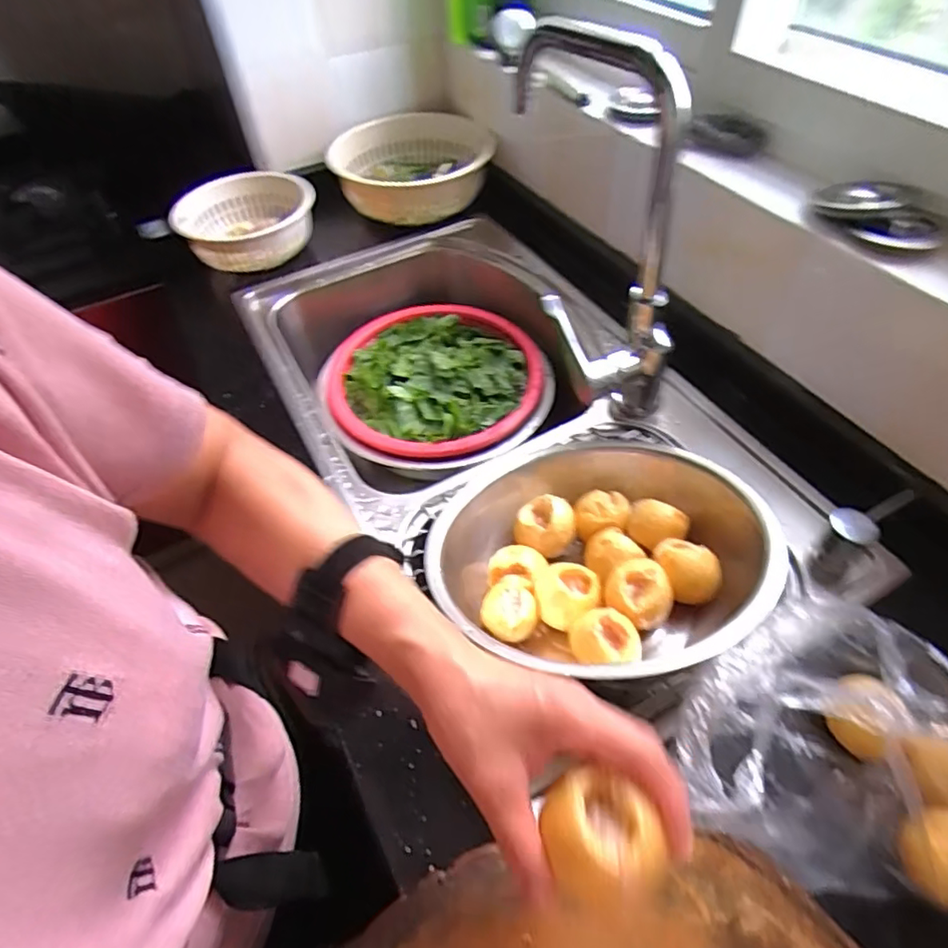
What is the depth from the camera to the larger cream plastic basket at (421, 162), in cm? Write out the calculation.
Opposite edges: (324, 155), (493, 155)
Real size parallel to the image plane ~ 30.2 cm
Size in pixels = 493 - 324 = 169 px
Focal length ~ 580 px
Distance = focal length * real size / size in pixels = 580 * 30.2 / 169 = 103.6 cm
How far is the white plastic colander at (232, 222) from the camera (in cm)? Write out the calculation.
Opposite edges: (168, 222), (313, 222)
Real size parallel to the image plane ~ 23.9 cm
Size in pixels = 313 - 168 = 145 px
Distance = focal length * real size / size in pixels = 580 * 23.9 / 145 = 95.6 cm
